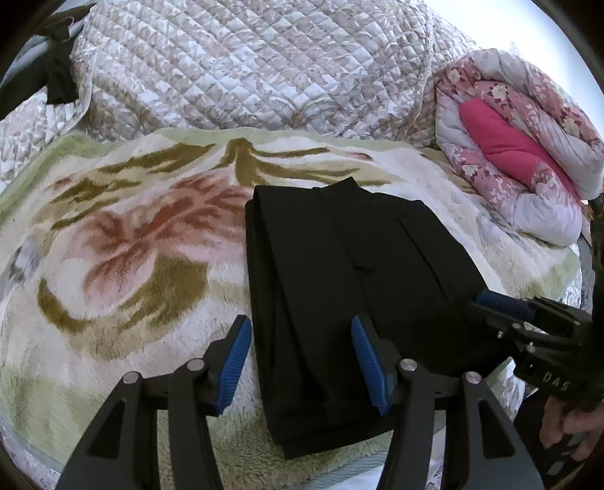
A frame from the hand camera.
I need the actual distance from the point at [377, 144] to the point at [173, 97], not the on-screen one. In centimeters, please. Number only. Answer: 43.5
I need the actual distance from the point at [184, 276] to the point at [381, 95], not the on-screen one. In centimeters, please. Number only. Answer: 54.9
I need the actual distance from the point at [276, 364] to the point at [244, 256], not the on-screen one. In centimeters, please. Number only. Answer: 9.2
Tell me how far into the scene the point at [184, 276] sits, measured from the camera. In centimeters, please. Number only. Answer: 15.4
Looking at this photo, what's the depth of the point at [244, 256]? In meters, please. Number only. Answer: 0.174
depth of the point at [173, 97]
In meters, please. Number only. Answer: 0.321
